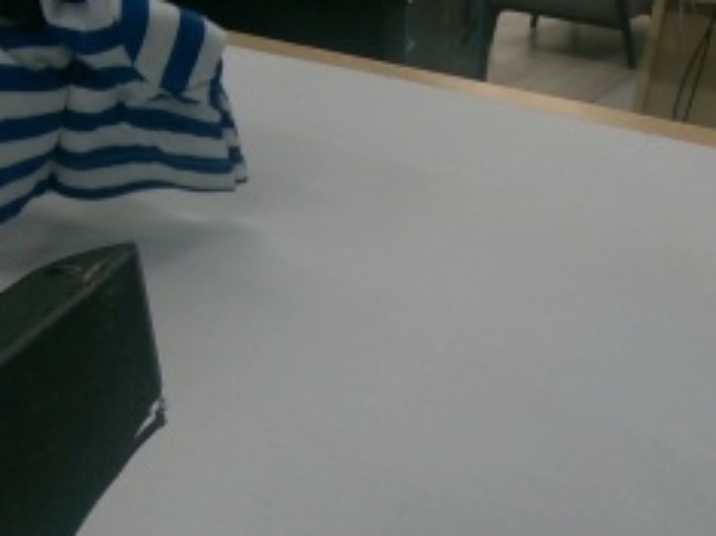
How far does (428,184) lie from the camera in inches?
13.72

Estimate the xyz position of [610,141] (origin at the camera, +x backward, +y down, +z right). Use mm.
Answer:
(-404, -80, 160)

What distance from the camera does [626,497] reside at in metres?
0.173

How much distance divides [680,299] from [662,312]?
0.013 metres

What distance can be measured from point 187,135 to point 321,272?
0.079 metres

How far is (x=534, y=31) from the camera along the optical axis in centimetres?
379.8

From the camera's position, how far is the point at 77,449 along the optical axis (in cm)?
7.4

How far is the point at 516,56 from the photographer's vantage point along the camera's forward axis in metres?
3.374

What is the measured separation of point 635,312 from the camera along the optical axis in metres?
0.246

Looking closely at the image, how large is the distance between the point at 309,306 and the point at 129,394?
0.558 feet

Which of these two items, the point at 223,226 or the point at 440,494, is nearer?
the point at 440,494

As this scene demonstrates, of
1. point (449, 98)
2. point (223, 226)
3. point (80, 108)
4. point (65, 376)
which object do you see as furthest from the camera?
point (449, 98)

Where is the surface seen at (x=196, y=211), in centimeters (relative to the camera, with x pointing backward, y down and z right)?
(-32.4, -2.6, -7.5)

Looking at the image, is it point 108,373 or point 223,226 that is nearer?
point 108,373

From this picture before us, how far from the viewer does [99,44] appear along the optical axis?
232 mm

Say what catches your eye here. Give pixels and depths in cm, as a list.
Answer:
- cloth (77, 95): 26.0 cm

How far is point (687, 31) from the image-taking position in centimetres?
137.9

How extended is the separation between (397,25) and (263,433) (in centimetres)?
159.6
